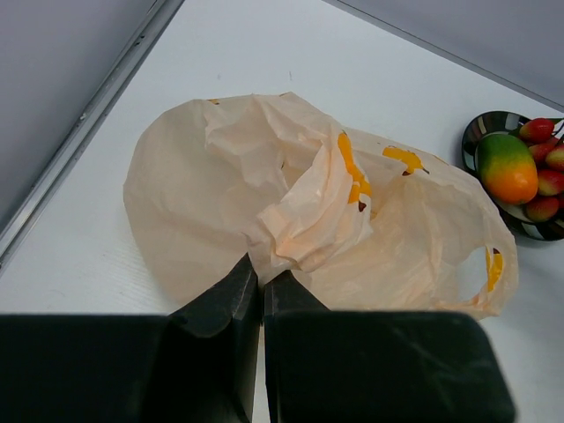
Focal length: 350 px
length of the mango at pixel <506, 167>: 4 inches
